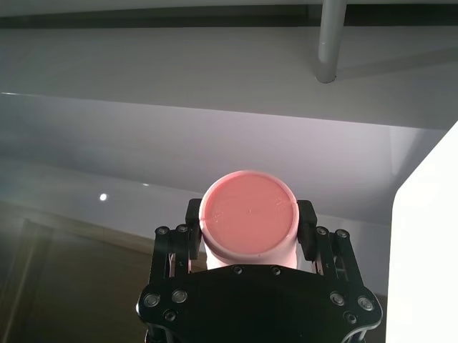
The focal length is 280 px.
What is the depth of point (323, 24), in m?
0.601
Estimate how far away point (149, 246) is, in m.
1.099
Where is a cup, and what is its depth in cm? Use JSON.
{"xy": [247, 214], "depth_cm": 15.1}
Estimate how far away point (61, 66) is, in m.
0.946
